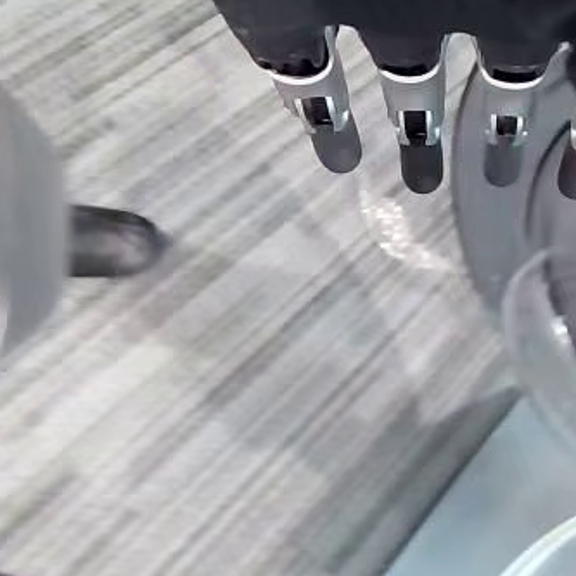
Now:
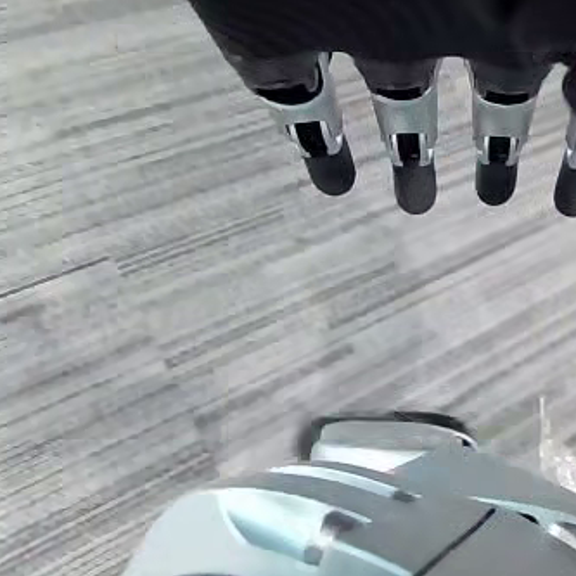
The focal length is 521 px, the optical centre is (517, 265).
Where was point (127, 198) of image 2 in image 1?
out of view
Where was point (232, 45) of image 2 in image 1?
on the gripper
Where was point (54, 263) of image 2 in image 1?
out of view
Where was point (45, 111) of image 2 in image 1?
out of view
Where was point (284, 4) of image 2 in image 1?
on the gripper
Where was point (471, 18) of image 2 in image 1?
on the gripper
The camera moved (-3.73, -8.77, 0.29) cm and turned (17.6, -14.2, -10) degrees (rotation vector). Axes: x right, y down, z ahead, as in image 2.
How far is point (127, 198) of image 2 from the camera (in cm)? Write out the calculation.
Match in image 1: out of view, so can't triangulate
Depth ≈ 59.6 cm
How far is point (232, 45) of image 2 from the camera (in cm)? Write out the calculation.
Match in image 1: it moves with the camera, so can't triangulate
Depth ≈ 10.1 cm
